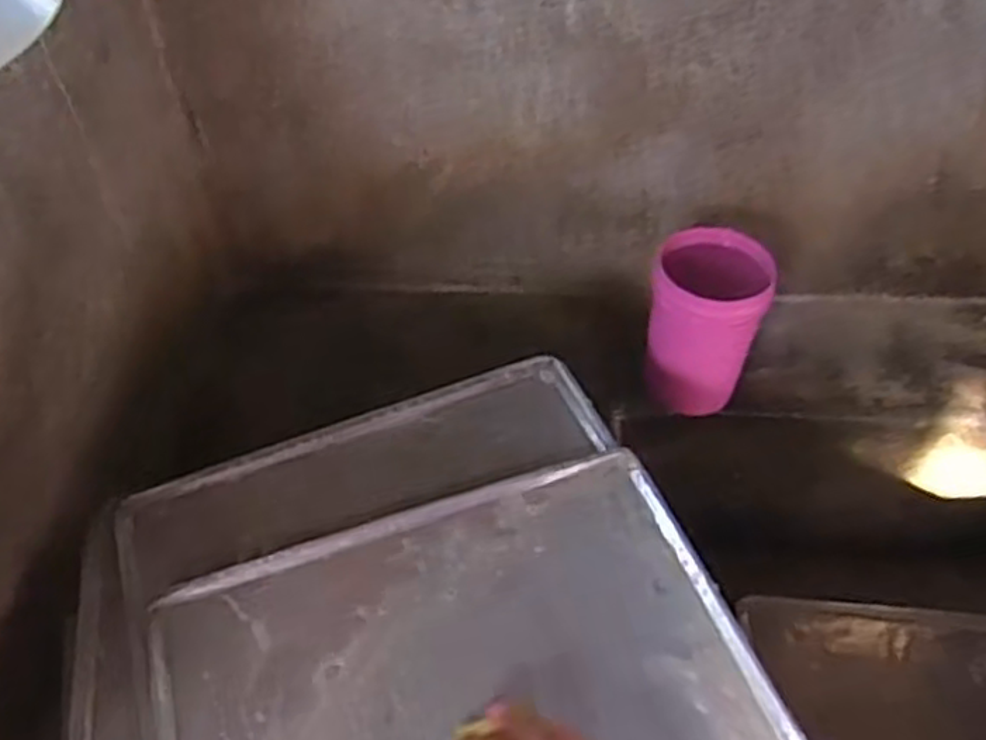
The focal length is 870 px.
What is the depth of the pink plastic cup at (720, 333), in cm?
70.9
